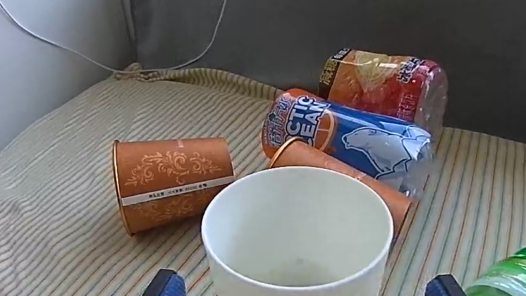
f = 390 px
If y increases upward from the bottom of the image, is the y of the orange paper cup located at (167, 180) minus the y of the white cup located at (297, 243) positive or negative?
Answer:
positive
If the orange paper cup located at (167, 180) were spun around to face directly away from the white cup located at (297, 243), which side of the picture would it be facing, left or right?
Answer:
left
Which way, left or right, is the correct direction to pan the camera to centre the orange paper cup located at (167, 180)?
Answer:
left
